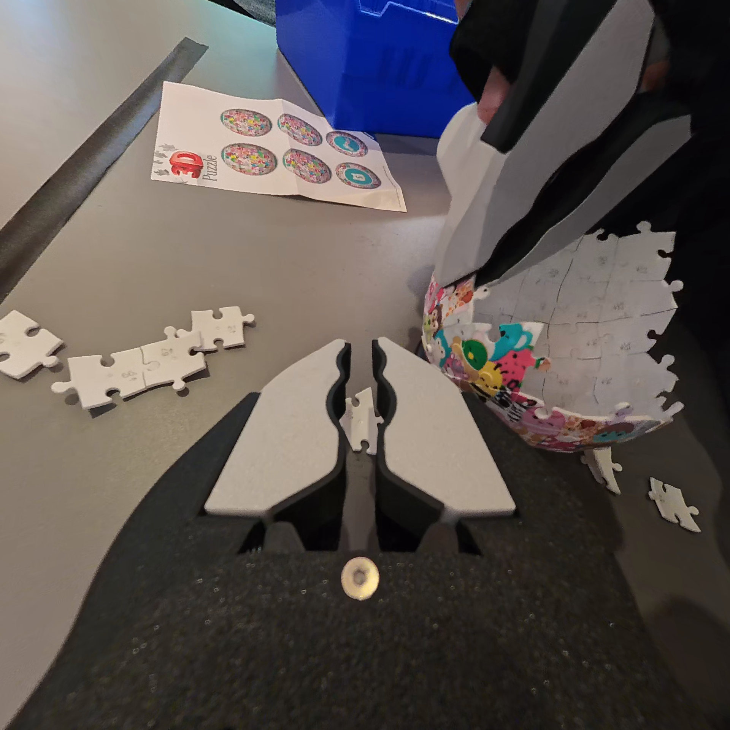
### Please compute the straight-line distance between the half-built puzzle ball near (553, 347) and the grey table near (276, 256). Answer in metres. Reply in plain English.
As the crow flies, the half-built puzzle ball near (553, 347) to the grey table near (276, 256) is 0.205 m.

### Which is the more distant of the grey table near (276, 256) and the spot at (648, 284)? Reply in plain English.
Between the grey table near (276, 256) and the spot at (648, 284), the object deeper in the scene is the grey table near (276, 256).

### Is the half-built puzzle ball near (553, 347) in excess of 0.1 m from the lens?
yep

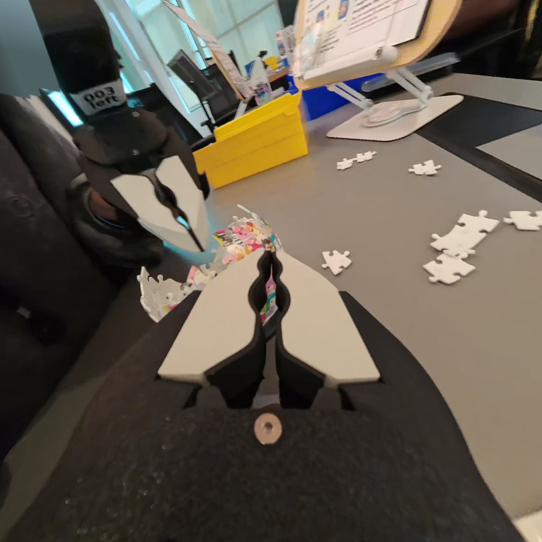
### Please compute the straight-line distance between the stand near (396, 117) and the yellow box near (252, 146). Answer in metres. Reply in plain English.
As the crow flies, the stand near (396, 117) to the yellow box near (252, 146) is 0.302 m.

### Which is the more distant of the spot at (53, 123) and the yellow box near (252, 146)? Reply in plain English.
Between the spot at (53, 123) and the yellow box near (252, 146), the object deeper in the scene is the spot at (53, 123).

### Is the spot at (165, 401) in excess of 0.027 m from the lens?
yep

